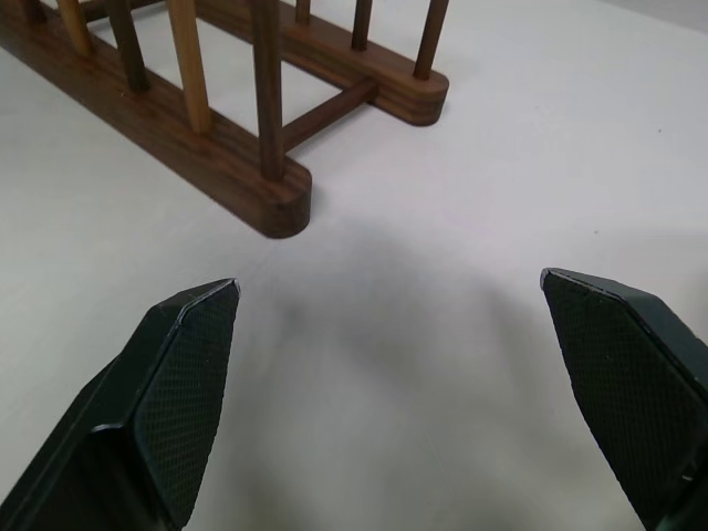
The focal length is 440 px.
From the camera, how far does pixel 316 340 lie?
0.13 meters

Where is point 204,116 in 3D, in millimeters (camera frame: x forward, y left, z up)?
(161, 54, 55)

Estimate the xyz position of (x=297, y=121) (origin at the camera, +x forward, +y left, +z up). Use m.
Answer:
(0.183, 0.022, 0.060)

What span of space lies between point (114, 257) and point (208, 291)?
7.5 centimetres

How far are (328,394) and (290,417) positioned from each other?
1.2cm

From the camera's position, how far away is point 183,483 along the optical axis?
2.69 inches

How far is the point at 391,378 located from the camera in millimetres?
124

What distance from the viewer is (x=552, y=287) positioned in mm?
98

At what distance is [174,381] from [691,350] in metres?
0.08

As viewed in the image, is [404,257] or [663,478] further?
[404,257]

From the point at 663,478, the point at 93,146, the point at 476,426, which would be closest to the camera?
the point at 663,478

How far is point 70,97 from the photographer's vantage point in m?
0.20

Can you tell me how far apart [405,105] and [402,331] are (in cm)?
12.4

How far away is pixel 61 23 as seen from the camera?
0.656ft

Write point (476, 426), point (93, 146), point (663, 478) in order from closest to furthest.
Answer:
point (663, 478)
point (476, 426)
point (93, 146)

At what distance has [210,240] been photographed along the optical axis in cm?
15.1

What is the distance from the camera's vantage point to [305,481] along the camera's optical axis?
0.10m

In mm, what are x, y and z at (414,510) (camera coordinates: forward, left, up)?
(102, -15, -58)

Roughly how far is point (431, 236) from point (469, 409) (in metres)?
0.07

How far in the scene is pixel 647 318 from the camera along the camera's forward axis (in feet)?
0.23

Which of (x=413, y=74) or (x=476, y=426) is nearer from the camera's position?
(x=476, y=426)

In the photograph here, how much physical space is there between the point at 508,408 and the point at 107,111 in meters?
0.20
